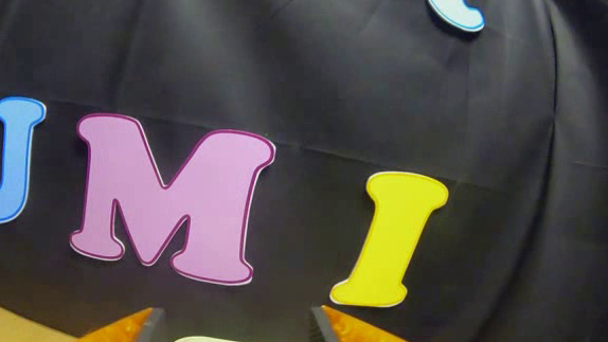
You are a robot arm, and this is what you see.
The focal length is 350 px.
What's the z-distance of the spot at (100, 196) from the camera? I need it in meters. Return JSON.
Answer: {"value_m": 0.520}
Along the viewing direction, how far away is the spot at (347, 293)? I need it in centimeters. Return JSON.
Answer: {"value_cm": 60.0}
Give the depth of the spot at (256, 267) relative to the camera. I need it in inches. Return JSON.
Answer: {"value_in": 22.8}
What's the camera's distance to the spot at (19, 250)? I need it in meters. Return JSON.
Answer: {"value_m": 0.513}
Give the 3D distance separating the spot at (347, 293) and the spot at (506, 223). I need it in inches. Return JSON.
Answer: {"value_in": 14.9}
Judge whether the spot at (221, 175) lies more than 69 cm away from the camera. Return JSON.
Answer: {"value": false}
